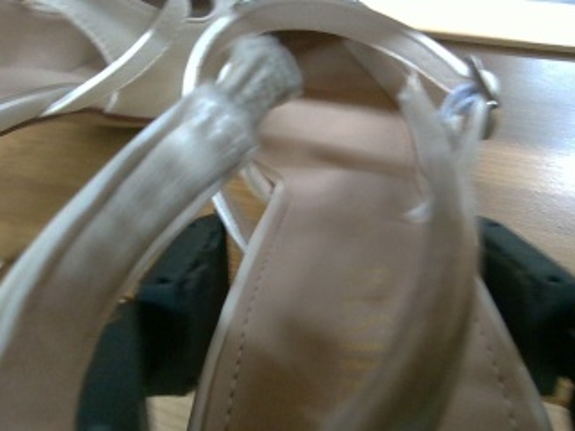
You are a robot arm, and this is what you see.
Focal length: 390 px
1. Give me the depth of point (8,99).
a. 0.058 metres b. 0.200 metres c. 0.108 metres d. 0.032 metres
c
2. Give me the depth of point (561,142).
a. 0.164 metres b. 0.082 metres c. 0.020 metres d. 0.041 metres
a
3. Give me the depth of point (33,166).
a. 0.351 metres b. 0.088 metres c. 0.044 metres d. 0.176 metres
d
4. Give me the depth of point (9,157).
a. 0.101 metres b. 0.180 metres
b
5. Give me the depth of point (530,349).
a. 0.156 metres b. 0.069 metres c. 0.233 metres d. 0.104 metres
b
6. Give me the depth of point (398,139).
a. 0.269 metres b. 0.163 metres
b
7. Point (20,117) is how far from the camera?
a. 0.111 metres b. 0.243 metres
a
